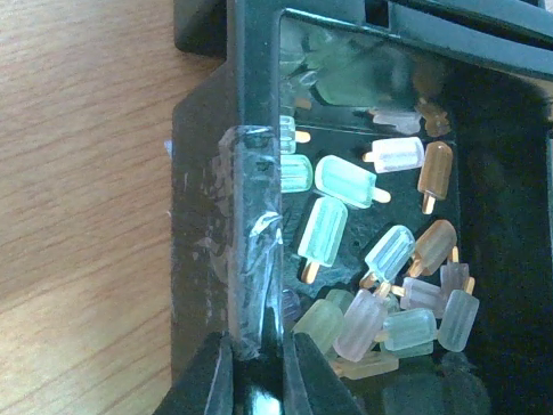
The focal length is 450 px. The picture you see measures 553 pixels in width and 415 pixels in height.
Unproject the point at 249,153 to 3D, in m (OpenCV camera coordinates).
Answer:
(-0.005, -0.010, 0.086)

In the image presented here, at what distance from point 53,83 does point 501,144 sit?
0.615 ft

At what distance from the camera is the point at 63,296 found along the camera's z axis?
13.6 centimetres

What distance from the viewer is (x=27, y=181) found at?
0.133 m

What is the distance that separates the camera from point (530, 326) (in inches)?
7.77

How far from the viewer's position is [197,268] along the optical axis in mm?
114

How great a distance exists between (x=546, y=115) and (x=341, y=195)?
0.087 meters

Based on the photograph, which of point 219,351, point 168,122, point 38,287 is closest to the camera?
point 219,351

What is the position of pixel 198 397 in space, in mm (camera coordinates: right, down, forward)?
(-11, 28, 64)

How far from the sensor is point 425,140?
0.212m

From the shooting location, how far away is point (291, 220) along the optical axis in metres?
0.172

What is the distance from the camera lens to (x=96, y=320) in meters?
0.141

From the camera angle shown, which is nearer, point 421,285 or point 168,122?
point 168,122

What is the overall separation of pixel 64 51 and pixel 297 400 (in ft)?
0.426

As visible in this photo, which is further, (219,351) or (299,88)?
(299,88)

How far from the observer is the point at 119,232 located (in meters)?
0.146

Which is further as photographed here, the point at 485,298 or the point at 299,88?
the point at 485,298

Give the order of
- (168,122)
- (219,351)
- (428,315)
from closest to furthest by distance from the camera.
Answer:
(219,351)
(168,122)
(428,315)

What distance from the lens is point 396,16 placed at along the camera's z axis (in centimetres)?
10.6

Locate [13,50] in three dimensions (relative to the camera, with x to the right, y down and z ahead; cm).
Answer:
(-8.2, -4.9, 13.2)

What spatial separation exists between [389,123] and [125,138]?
110 mm

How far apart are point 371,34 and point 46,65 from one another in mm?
101

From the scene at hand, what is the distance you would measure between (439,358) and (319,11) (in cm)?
16.3
